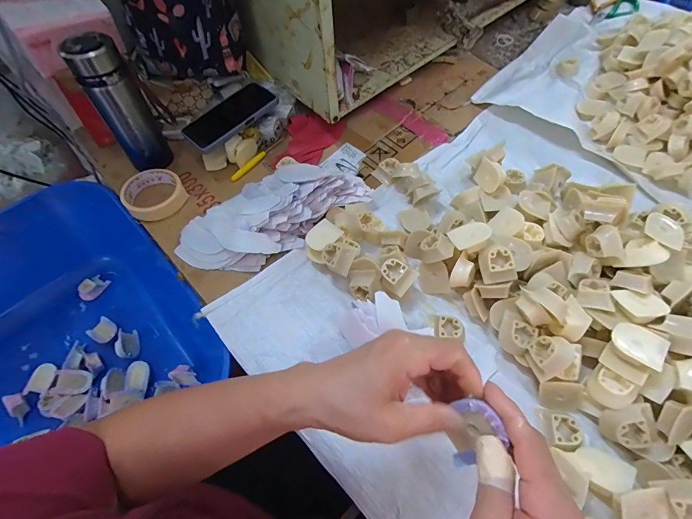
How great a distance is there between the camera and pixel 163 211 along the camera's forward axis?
0.542m

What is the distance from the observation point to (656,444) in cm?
35.6

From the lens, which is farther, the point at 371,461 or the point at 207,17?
the point at 207,17

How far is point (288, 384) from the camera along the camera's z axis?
0.263 meters

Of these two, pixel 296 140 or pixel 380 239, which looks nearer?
pixel 380 239

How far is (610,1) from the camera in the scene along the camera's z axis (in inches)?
31.84

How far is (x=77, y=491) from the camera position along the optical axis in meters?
0.223

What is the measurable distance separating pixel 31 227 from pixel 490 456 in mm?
883

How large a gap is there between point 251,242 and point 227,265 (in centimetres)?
5.3

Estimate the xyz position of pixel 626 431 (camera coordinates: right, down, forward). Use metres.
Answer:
(0.293, 0.180, 0.354)

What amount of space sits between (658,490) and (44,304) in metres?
1.008

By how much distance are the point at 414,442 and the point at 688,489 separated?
237mm

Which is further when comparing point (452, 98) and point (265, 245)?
point (452, 98)

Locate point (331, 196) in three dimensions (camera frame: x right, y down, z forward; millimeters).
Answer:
(-21, -95, 509)

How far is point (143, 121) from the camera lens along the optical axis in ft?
1.778

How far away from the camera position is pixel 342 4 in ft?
2.405

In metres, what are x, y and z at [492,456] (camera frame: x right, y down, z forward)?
(0.097, 0.130, 0.224)

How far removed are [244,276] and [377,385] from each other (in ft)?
1.047

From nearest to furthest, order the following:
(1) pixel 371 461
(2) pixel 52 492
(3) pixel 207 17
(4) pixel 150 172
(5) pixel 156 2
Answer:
(2) pixel 52 492, (1) pixel 371 461, (5) pixel 156 2, (3) pixel 207 17, (4) pixel 150 172

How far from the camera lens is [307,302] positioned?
480 mm

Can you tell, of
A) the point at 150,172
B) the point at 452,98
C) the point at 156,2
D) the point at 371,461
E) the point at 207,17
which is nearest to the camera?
the point at 371,461

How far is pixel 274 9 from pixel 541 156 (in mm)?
522

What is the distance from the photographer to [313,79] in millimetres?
552
